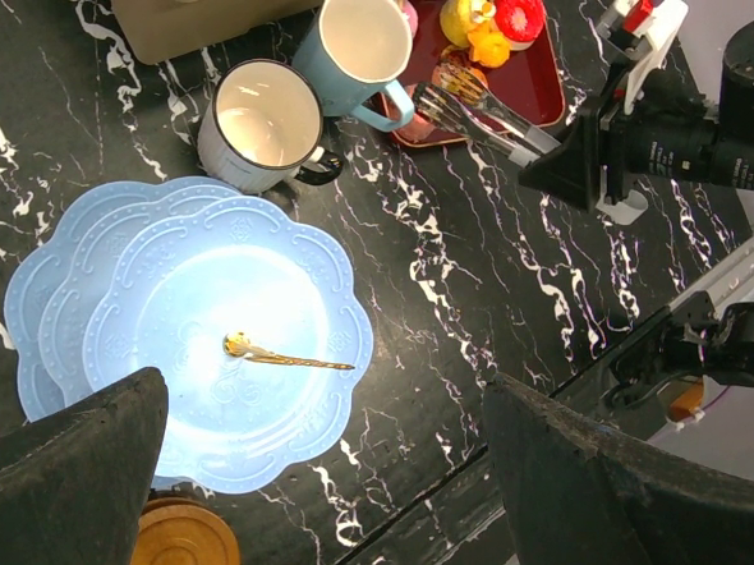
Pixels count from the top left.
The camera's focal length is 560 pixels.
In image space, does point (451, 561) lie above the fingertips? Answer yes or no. no
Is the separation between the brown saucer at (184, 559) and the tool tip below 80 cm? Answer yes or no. yes
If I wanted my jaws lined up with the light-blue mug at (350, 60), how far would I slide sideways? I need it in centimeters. right: 1.8 cm
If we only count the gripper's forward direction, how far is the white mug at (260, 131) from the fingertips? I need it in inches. 11.7 in
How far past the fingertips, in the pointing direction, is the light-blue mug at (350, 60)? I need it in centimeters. 35.6 cm
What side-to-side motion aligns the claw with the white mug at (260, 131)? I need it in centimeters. left: 5.3 cm
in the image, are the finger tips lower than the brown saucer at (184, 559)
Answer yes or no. no
